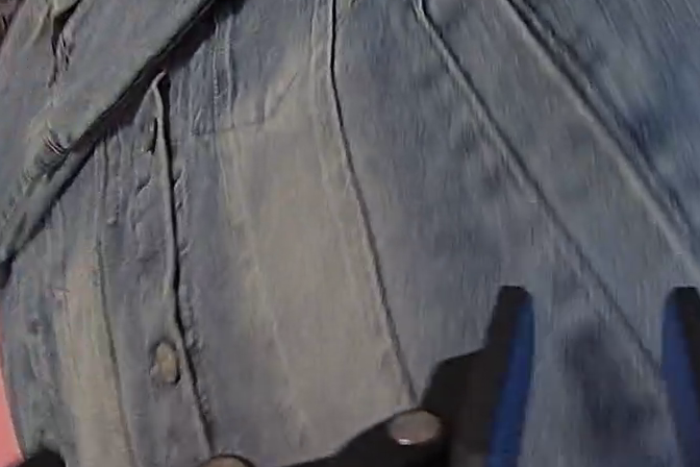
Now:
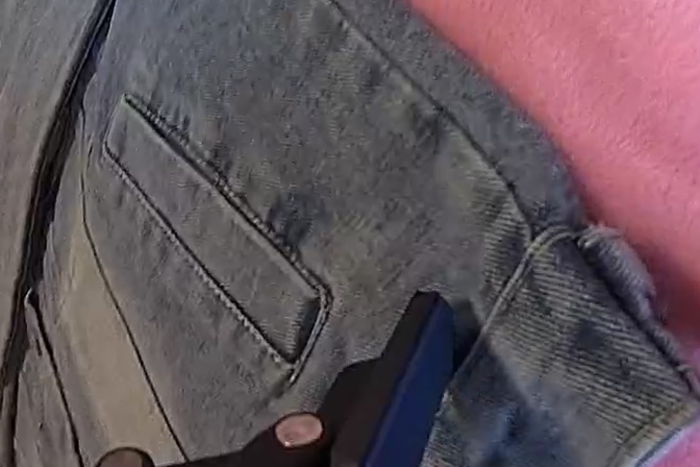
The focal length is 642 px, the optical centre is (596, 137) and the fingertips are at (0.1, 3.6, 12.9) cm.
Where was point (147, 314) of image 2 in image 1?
[424, 235]
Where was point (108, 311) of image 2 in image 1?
[337, 190]
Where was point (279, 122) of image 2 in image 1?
out of view
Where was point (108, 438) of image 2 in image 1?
[258, 315]
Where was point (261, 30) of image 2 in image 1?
out of view
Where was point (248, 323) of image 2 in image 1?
[618, 323]
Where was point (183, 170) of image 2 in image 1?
[572, 106]
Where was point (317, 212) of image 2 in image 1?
out of view
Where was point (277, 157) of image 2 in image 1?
out of view
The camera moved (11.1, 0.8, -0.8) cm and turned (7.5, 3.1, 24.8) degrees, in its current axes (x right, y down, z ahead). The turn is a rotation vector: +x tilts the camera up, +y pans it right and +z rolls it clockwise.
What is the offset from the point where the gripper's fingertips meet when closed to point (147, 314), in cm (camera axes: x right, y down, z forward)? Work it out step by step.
In image 1: (424, 235)
Lens distortion: too large to triangulate
Depth: about 16.6 cm
Right of the camera: about -14.7 cm
Down from the camera: about 5.8 cm
Offset = (right, down, depth) - fingertips = (-14.7, 5.8, 16.6) - (0.1, 3.6, 12.9) = (-14.8, 2.2, 3.7) cm
Would the fingertips close on that exact spot? no
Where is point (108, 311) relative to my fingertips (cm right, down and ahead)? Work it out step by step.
In image 1: (337, 190)
Lens distortion: too large to triangulate
Depth: about 18.0 cm
Right of the camera: about -18.1 cm
Down from the camera: about 6.4 cm
Offset = (right, down, depth) - fingertips = (-18.1, 6.4, 18.0) - (0.1, 3.6, 12.9) = (-18.2, 2.8, 5.1) cm
Would the fingertips close on that exact spot? no
